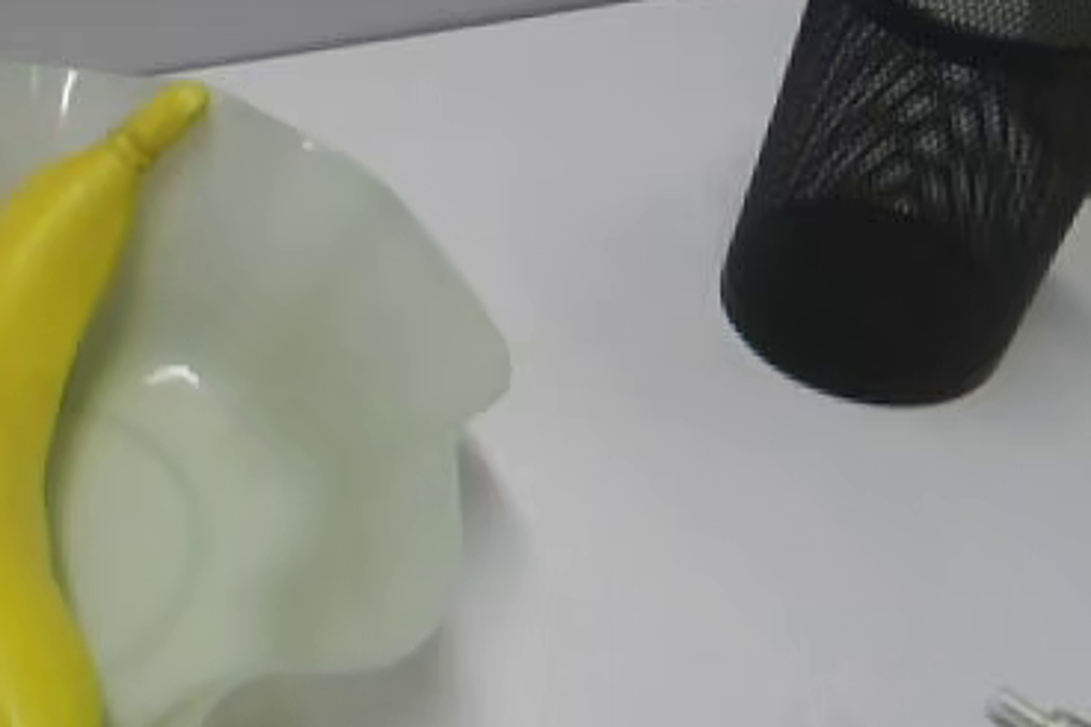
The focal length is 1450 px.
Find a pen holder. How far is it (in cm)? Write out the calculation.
Location: (881, 155)
Edge pixels: (780, 97), (1087, 187)
Span in pixels = sqrt((1087 - 780)^2 + (187 - 97)^2) = 320 px
Real span: about 7.3 cm
Depth = focal length * real span / span in pixels = 1450 * 7.3 / 320 = 33.1 cm
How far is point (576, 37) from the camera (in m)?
0.483
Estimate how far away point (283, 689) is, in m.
0.304
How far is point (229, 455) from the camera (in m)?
0.343
